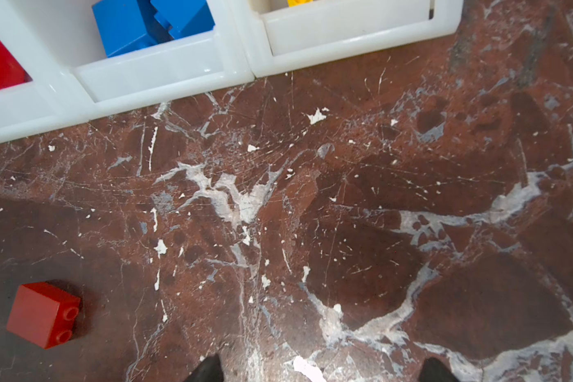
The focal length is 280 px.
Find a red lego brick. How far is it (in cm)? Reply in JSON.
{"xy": [43, 315], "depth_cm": 19.4}
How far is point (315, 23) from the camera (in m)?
0.152
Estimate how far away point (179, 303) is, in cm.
19.6
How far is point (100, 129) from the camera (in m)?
0.219
